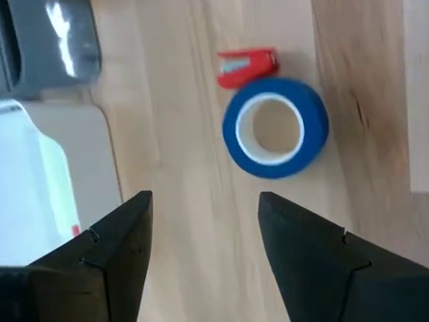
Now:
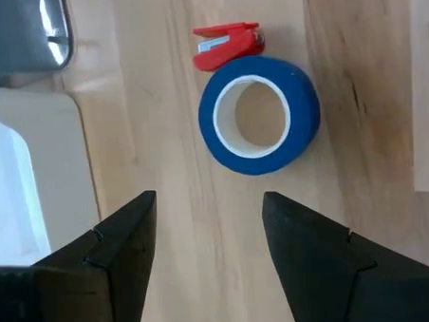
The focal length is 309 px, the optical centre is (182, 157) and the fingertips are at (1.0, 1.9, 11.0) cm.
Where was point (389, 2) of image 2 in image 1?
[386, 33]
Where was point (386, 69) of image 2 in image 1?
[386, 89]
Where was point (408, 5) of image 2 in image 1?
[403, 35]
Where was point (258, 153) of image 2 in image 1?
[276, 160]
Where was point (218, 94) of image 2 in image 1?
[240, 109]
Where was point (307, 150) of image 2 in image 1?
[317, 157]
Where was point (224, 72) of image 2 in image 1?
[244, 90]
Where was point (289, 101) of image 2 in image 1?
[303, 115]
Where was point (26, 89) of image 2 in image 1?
[59, 102]
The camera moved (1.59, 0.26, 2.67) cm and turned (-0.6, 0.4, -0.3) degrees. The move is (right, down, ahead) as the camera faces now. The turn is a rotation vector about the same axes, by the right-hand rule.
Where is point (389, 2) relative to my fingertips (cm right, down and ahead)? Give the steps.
Same point in image 1: (386, 33)
Lens distortion: small
Corrected for the turn = (386, 33) rotated by (0.6, -0.4, 0.3) degrees = (384, 31)
Parallax in y = 31 − 2 = 29 px
Pixels from centre = 31 − 157 = -126 px
Depth = (focal length × move down − pixels from centre × move ahead) ÷ parallax = (309 × 0.26 − (-126) × 2.67) ÷ 29 = (80.34 − (-336.42)) ÷ 29 = 416.76 ÷ 29 = 14.4 cm
Right of the camera ≈ 9.8 cm
Down from the camera ≈ -7.4 cm
From the fingertips = (right, down, depth) − fingertips = (9.8, -7.4, 14.4) − (1.0, 1.9, 11.0) = (8.8, -9.3, 3.4) cm
Between the fingers? no
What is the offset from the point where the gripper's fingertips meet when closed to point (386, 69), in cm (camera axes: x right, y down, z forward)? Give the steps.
Same point in image 1: (386, 89)
Lens distortion: small
Corrected for the turn = (386, 89) rotated by (0.6, -0.4, 0.3) degrees = (384, 87)
Parallax in y = 87 − 69 = 18 px
Pixels from centre = 87 − 157 = -70 px
Depth = (focal length × move down − pixels from centre × move ahead) ÷ parallax = (309 × 0.26 − (-70) × 2.67) ÷ 18 = (80.34 − (-186.9)) ÷ 18 = 267.24 ÷ 18 = 14.8 cm
Right of the camera ≈ 9.9 cm
Down from the camera ≈ -4.3 cm
From the fingertips = (right, down, depth) − fingertips = (9.9, -4.3, 14.8) − (1.0, 1.9, 11.0) = (8.9, -6.2, 3.8) cm
Between the fingers? no
